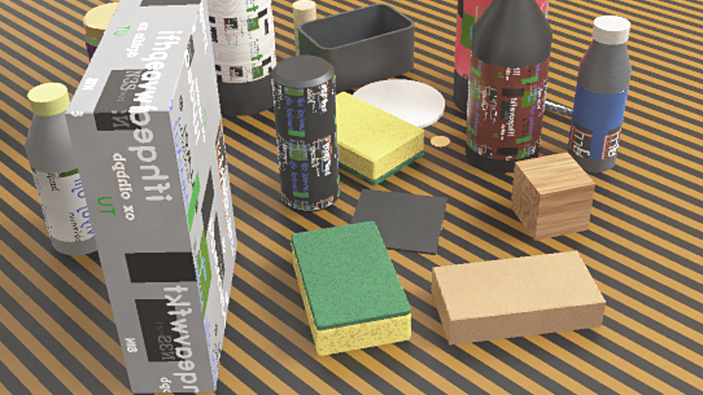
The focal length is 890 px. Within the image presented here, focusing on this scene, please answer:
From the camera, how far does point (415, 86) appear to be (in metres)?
0.965

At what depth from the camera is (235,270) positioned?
2.416 ft

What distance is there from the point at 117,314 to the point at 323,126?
0.247 m

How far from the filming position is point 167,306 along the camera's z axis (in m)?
0.582

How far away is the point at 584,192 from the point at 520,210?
0.059 m

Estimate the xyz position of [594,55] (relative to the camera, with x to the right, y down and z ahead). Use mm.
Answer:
(210, -124, 776)

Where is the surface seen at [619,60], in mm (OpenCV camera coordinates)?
(230, -118, 772)

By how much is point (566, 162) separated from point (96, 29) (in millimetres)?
438

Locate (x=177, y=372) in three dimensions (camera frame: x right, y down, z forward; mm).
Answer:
(-121, 122, 619)

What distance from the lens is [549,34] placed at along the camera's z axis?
773mm

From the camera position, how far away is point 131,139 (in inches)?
19.81

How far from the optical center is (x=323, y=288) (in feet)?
2.195

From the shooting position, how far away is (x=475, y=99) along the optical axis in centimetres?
81.1

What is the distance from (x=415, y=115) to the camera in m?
0.915

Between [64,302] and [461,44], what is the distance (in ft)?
1.482

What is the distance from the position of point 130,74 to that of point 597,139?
1.497 feet

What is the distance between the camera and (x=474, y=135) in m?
0.833
